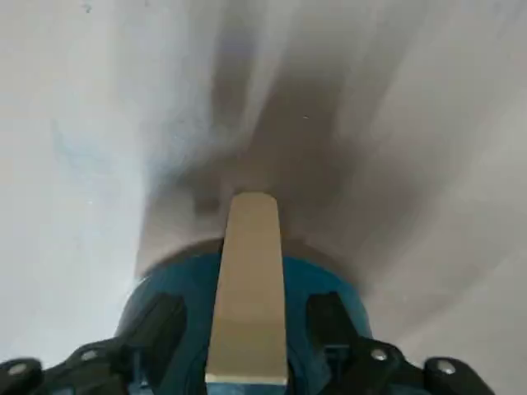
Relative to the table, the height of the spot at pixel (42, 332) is 0.0 cm.
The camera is 17.8 cm above the table.
